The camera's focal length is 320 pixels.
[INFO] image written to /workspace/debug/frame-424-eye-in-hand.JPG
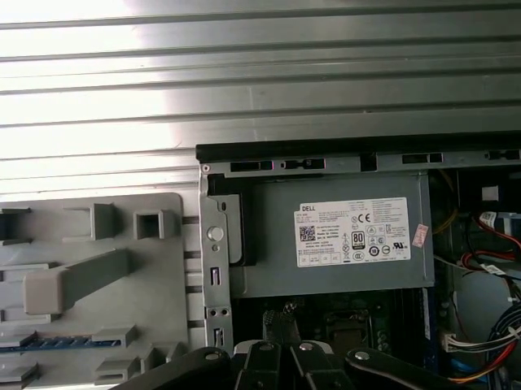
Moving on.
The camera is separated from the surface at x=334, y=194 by 0.22 m.
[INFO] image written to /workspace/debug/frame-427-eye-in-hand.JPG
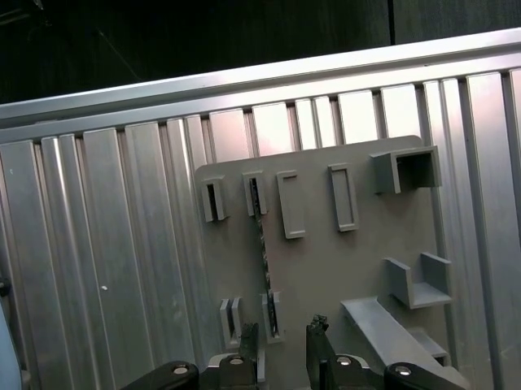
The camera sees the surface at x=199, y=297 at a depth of 0.30 m.
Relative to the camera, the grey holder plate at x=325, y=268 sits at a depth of 0.29 m.
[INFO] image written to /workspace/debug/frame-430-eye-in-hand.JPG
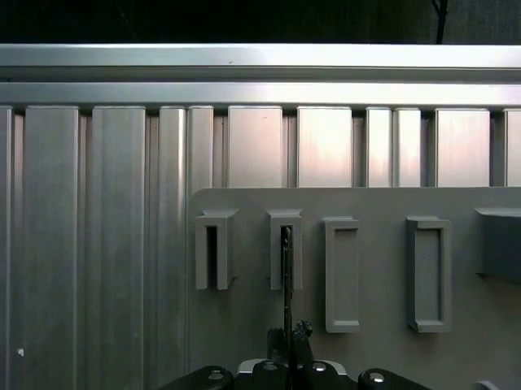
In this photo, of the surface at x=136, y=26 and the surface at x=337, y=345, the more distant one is the surface at x=136, y=26.
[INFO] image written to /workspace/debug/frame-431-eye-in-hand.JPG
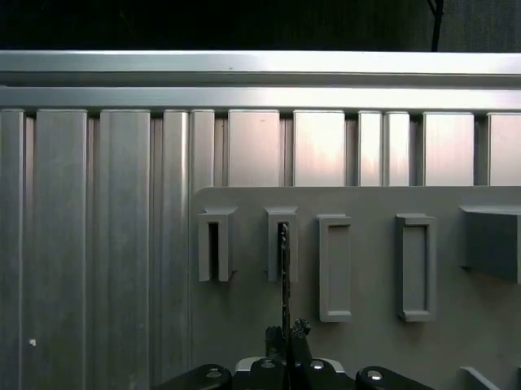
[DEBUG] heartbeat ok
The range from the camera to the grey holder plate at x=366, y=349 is 0.19 m.
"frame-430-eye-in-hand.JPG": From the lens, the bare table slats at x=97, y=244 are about 0.18 m away.
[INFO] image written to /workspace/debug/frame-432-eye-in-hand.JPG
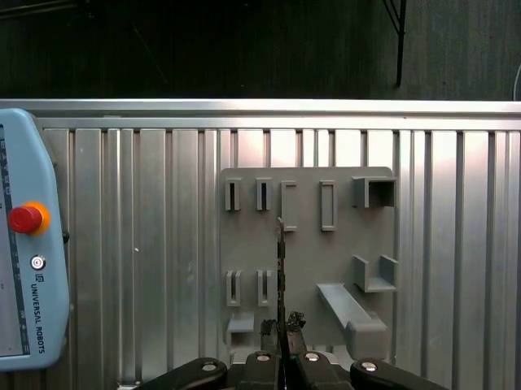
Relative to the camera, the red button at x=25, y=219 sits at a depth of 0.33 m.
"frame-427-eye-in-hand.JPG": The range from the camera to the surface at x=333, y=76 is 0.30 m.
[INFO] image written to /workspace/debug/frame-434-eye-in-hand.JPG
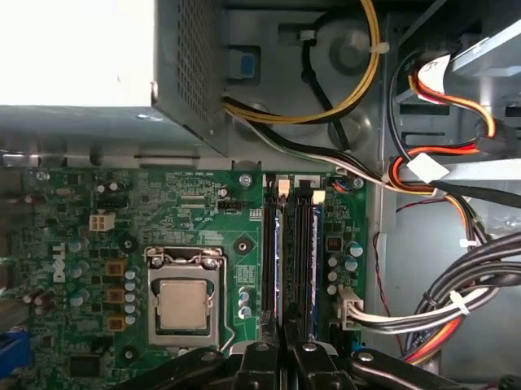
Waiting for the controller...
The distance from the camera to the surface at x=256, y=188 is 0.21 m.
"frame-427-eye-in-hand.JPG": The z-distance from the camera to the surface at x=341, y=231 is 0.28 m.
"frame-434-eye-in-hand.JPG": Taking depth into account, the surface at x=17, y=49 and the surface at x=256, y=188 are 0.15 m apart.
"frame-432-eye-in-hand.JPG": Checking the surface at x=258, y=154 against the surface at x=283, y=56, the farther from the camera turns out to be the surface at x=283, y=56.
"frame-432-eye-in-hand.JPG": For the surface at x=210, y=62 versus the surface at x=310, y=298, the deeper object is the surface at x=210, y=62.
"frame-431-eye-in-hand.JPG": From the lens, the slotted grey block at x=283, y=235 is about 0.18 m away.
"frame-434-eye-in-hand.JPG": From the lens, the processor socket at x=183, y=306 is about 0.21 m away.
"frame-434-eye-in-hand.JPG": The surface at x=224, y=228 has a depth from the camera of 0.21 m.
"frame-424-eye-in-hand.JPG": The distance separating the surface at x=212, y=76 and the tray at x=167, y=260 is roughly 0.22 m.
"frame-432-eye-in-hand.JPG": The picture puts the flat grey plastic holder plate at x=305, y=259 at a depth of 0.39 m.
